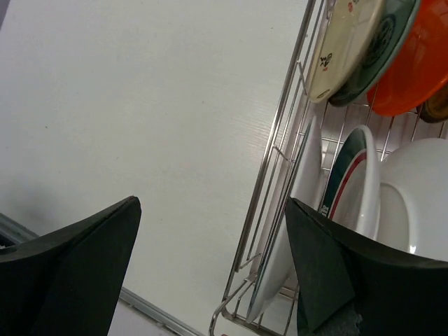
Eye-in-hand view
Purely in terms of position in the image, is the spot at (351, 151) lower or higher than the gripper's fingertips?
higher
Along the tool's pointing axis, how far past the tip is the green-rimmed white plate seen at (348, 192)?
~9 centimeters
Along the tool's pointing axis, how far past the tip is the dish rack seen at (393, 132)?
~18 centimeters
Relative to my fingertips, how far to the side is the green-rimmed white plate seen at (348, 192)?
right: 14 centimeters
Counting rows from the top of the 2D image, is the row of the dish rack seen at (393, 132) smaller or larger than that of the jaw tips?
smaller
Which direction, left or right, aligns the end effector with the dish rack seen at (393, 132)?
right
